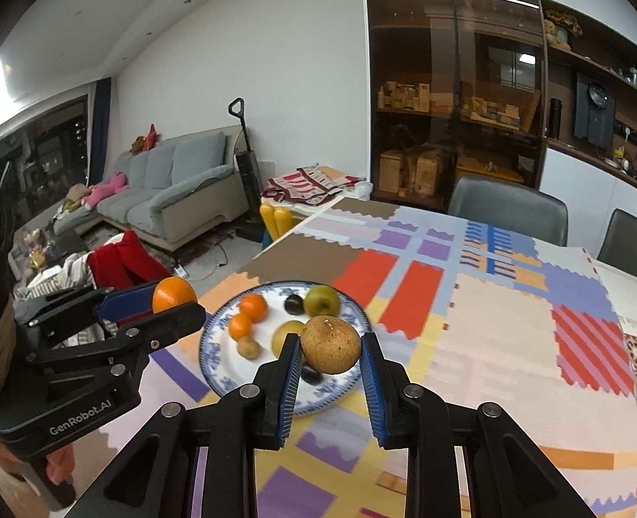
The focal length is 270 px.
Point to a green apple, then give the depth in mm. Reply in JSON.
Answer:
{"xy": [322, 300], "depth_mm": 325}

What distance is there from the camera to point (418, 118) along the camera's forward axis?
3.662 ft

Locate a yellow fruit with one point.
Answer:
[285, 333]

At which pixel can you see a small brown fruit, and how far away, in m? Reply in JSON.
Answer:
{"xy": [249, 346], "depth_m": 0.288}

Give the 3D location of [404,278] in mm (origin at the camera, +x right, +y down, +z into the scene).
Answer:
(139, 32, 418)

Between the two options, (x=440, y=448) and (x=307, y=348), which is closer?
(x=440, y=448)

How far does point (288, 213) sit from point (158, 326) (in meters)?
1.219

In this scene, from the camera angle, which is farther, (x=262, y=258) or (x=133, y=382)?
(x=262, y=258)

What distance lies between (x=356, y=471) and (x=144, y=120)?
13.057 ft

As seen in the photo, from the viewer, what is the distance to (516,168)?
37.92 inches

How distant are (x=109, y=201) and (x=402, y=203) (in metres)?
3.176

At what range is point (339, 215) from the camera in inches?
25.35

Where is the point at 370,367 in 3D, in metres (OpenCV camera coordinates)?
(0.019, 0.040, 0.091)

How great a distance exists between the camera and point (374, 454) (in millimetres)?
196

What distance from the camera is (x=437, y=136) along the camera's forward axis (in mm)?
1133

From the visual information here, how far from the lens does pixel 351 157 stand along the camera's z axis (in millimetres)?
1651

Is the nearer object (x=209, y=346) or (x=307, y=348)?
(x=307, y=348)

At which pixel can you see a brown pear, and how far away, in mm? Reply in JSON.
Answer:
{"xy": [331, 343], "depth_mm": 103}

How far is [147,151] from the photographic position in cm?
264.5

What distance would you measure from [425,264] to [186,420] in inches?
17.77

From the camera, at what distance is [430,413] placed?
2.48 inches

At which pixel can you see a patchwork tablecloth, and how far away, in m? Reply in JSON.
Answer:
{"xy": [499, 339], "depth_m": 0.289}

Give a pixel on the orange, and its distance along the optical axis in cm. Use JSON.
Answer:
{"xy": [173, 294], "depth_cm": 14.4}
